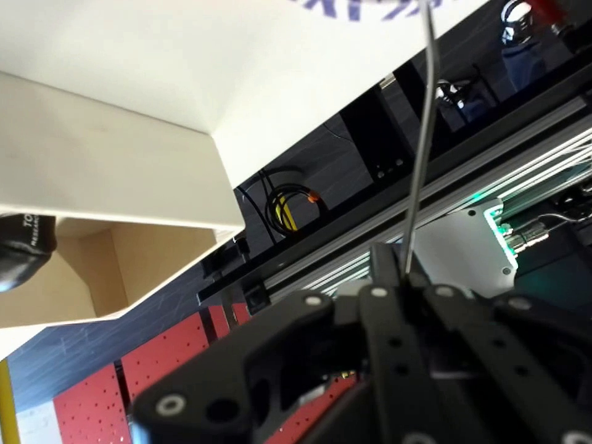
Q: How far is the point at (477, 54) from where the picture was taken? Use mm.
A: The point at (477, 54) lies at roughly 1845 mm from the camera.
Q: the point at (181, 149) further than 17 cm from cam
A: yes
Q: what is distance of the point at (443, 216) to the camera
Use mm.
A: The point at (443, 216) has a depth from the camera of 522 mm.
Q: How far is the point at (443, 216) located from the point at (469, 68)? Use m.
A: The Euclidean distance from the point at (443, 216) to the point at (469, 68) measures 1.626 m.
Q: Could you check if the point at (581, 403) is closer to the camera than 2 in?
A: no
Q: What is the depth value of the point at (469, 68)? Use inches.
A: The camera sees the point at (469, 68) at a depth of 75.0 in.
